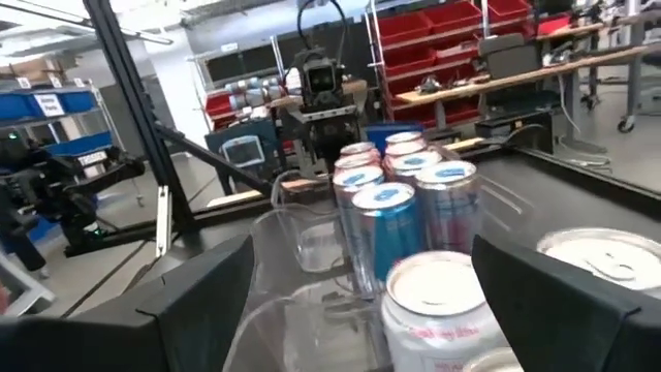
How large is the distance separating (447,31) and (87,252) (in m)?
3.49

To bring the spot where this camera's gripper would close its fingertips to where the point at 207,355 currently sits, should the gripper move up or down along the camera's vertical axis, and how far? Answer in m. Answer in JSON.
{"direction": "down", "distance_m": 0.020}

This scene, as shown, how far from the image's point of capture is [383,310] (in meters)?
0.18

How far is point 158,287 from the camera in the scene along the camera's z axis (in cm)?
6.8

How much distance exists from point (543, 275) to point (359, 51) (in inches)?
148.65

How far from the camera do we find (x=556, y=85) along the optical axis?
310.4cm

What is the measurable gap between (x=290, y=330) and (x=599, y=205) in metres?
0.44

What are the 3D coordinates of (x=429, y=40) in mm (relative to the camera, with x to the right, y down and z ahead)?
(972, -1466, 3310)

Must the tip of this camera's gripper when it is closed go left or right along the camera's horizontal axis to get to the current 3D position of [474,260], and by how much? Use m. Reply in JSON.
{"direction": "right", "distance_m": 0.035}

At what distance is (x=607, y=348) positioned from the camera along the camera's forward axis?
0.06m

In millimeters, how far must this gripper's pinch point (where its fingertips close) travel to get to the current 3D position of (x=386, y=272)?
178

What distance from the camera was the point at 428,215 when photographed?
0.969ft

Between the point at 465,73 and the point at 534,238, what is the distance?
10.806 feet

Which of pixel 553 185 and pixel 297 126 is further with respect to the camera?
pixel 553 185

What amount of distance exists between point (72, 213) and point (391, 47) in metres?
3.21

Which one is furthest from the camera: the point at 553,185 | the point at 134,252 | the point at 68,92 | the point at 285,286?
the point at 68,92

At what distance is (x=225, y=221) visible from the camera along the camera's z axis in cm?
74.3

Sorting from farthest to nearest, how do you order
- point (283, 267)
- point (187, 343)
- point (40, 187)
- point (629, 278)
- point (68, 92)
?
point (68, 92) > point (40, 187) > point (283, 267) > point (629, 278) > point (187, 343)

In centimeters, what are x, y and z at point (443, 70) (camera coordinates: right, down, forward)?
(111.4, -116.8, 331.1)

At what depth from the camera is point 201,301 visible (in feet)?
0.24

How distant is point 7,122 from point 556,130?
17.159 ft

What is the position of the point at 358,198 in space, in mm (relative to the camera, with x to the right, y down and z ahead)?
(24, 9, 289)

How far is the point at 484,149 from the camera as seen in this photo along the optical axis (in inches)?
30.07

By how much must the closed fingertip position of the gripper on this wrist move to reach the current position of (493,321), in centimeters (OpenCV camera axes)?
(6.4, 4.3, 4.4)

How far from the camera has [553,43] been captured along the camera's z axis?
2.98 m

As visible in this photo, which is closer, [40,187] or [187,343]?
[187,343]
